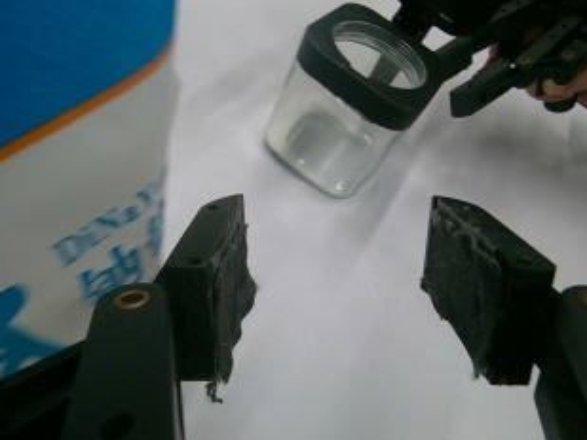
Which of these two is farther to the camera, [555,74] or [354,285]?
[555,74]

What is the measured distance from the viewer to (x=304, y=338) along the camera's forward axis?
0.199 m

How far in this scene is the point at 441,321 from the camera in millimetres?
233

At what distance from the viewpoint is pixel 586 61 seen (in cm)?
25.2

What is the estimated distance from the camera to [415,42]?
24.2 centimetres

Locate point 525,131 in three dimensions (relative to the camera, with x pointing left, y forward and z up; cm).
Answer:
(-22.9, 40.4, 8.7)

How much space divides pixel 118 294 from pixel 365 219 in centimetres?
20.4

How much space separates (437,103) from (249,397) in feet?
1.019

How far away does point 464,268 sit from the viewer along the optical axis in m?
0.088

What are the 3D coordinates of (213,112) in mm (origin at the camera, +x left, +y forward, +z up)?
(52, 268, 70)

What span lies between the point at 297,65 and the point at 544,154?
29.5 centimetres

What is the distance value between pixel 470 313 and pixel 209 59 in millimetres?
270

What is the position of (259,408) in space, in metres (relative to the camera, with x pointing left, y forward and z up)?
(0.014, 0.173, -0.080)

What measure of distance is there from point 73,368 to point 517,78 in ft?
0.926

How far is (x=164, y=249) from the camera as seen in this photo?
202 millimetres

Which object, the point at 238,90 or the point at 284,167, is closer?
the point at 284,167

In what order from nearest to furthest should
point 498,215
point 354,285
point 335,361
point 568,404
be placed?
point 568,404 → point 335,361 → point 354,285 → point 498,215

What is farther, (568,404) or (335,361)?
(335,361)

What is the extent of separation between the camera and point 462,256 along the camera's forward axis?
0.089 m

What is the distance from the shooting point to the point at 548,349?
2.76 inches

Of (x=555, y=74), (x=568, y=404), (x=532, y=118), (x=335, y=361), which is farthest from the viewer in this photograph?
(x=532, y=118)

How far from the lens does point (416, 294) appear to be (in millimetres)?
238

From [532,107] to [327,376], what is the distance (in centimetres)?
39.9
